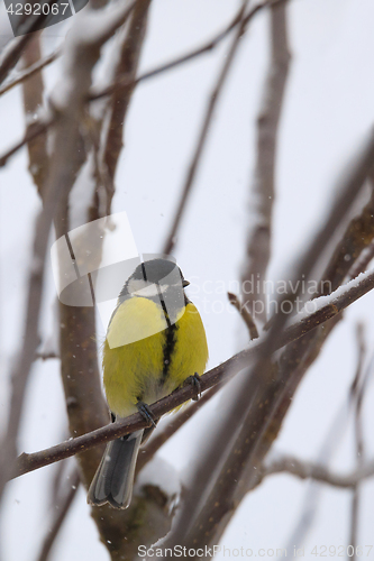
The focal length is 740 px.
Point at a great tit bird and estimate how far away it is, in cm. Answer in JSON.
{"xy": [144, 364], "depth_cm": 38.8}
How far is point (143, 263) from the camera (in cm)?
40.0
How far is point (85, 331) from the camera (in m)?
0.375
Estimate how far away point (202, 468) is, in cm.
20.6
